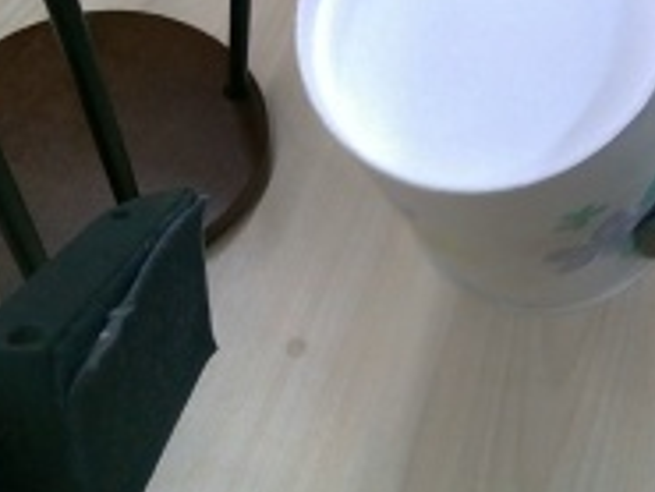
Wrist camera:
1. Taking depth into account, what's the distance between the point at [12, 479] and the point at [610, 253]? Reply in plain English.
Straight line: 10.0 cm.
2. How much distance separates the camera from the point at [8, 192]? Reply in plain English.
Roughly 15.9 cm.
3. what depth is the point at [12, 479] at
Reply in plain English.
That's 7.0 cm.
4. I'd like the distance from the camera to the point at [617, 426]. Reply in plain English.
23.2 cm from the camera.
5. depth of the point at [267, 472]
Reply in plain English.
22.1 cm or so.
6. What distance separates the point at [529, 153] from the point at [274, 146]? Reply in plain English.
Somewhere around 18.6 cm.
7. Let me know the depth of the point at [274, 146]. Reply in plain English.
About 27.7 cm.
